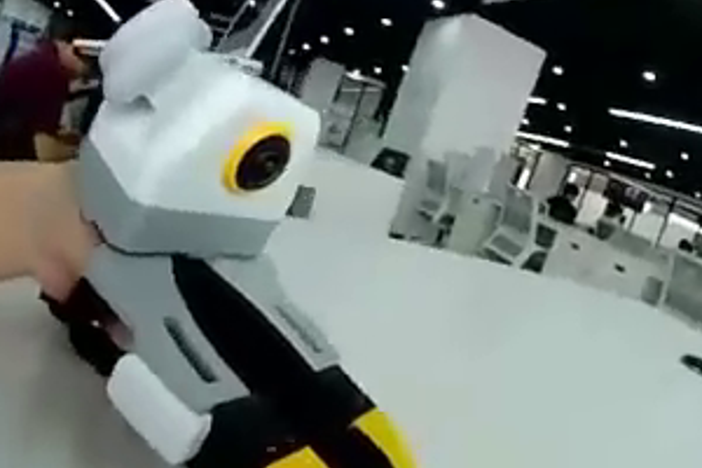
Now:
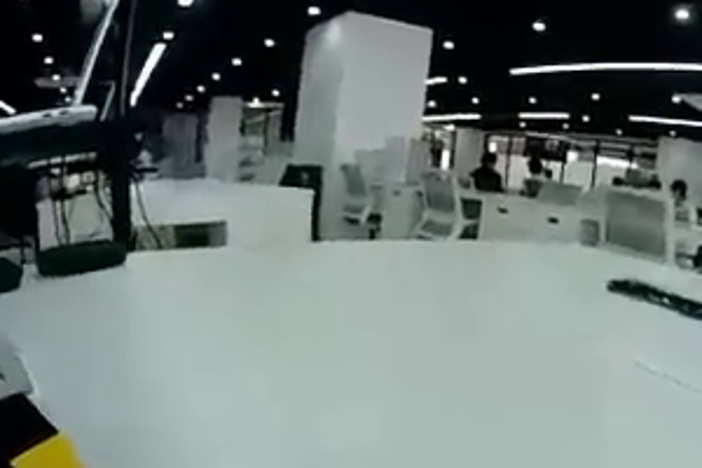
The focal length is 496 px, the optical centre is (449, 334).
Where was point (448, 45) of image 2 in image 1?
[557, 70]
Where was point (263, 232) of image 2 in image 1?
[352, 211]
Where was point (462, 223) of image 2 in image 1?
[532, 248]
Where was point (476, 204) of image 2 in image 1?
[550, 233]
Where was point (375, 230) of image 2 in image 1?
[445, 231]
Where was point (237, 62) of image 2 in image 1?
[349, 31]
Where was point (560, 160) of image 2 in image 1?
[635, 208]
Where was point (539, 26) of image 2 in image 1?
[649, 76]
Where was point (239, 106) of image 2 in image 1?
[339, 73]
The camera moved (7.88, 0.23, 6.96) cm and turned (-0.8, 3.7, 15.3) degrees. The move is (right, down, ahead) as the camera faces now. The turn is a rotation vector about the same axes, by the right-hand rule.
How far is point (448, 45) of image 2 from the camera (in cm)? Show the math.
Match in image 1: (557, 70)
Lens distortion: too large to triangulate
Depth by eye ≈ 518.7 cm
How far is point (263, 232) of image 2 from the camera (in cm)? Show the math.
Match in image 1: (352, 211)
Lens distortion: too large to triangulate
Depth by eye ≈ 197.7 cm
